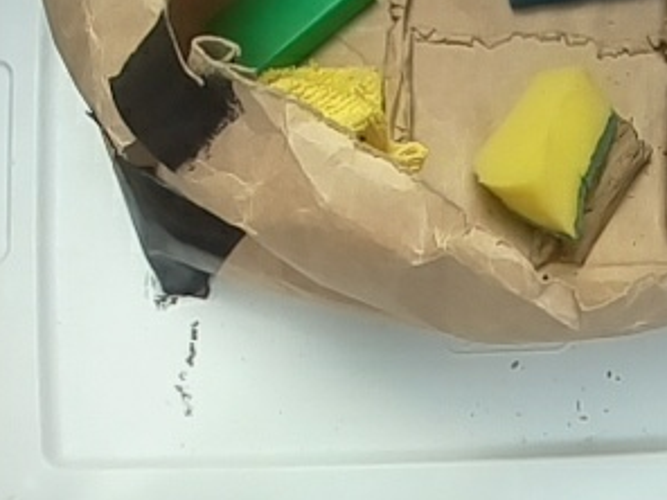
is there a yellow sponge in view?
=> yes, there is
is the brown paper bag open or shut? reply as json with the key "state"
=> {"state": "open"}
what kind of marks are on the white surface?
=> black smudges and specks
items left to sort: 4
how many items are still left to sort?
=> there are 4 items left to sort.
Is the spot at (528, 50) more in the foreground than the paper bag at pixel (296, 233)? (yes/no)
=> no
